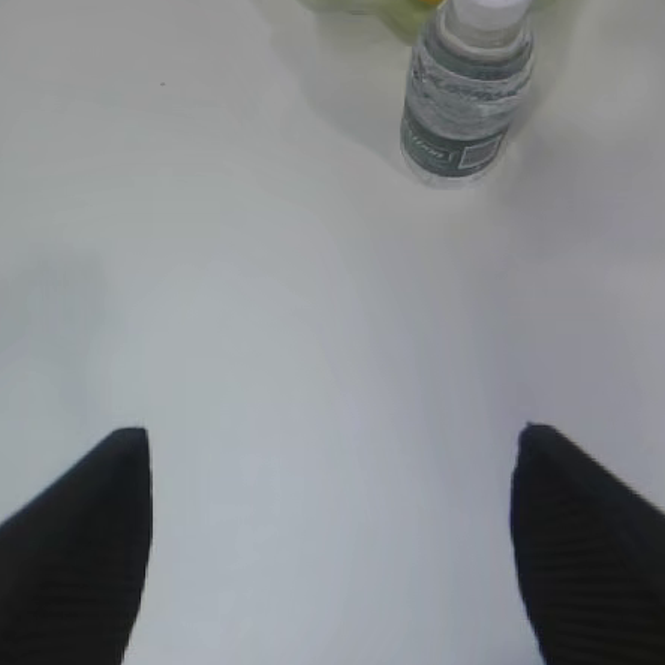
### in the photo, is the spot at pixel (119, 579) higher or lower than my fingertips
lower

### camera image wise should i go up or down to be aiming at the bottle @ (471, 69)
up

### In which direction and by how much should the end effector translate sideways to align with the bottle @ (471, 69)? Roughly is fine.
right: 6 centimeters

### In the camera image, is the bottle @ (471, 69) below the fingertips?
no

